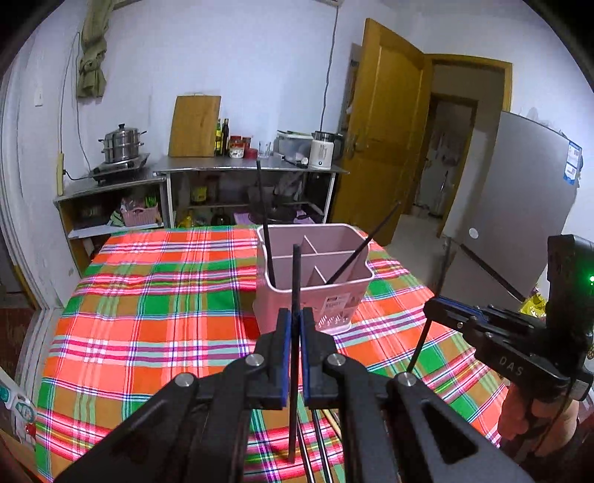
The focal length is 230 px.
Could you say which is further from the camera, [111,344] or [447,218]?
[447,218]

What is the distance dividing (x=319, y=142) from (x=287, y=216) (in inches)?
20.39

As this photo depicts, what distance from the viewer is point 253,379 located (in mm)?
73

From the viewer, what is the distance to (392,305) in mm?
410

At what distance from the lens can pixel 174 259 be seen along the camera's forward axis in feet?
1.446

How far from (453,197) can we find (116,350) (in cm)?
334.6

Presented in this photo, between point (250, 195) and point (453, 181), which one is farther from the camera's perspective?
point (453, 181)

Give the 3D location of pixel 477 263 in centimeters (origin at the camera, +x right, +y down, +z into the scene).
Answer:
(91.9, 4.3, 86.8)

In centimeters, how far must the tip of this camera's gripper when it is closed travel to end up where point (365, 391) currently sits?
7.3

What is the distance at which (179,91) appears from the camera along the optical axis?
1.094 m

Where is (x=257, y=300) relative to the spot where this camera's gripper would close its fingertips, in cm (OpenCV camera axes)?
(-5.5, 3.5, 21.1)

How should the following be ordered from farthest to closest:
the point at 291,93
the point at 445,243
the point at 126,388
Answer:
the point at 445,243 → the point at 291,93 → the point at 126,388

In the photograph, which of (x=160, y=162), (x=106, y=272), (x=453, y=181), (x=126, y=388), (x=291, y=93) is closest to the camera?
(x=126, y=388)

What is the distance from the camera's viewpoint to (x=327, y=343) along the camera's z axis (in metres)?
0.092

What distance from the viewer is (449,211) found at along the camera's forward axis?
251.7 cm

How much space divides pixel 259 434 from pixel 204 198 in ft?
4.957

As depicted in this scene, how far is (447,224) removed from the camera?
2.595 metres

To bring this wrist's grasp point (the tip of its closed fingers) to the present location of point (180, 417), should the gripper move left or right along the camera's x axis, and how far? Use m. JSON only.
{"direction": "left", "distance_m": 0.032}

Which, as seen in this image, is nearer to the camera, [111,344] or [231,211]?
[111,344]

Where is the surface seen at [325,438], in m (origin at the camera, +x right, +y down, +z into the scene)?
(0.037, 0.212, 0.199)

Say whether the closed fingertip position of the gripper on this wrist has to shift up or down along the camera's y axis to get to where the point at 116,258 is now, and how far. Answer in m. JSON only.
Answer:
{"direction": "up", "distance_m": 0.027}

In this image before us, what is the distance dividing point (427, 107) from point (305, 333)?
2.247 m

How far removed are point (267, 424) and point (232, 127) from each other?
5.443 feet

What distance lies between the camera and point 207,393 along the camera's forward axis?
6.1cm

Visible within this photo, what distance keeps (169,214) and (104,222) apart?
0.452m

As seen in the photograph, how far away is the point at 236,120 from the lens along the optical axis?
4.493 ft

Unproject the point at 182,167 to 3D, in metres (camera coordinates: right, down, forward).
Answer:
(-0.601, -0.479, 1.071)
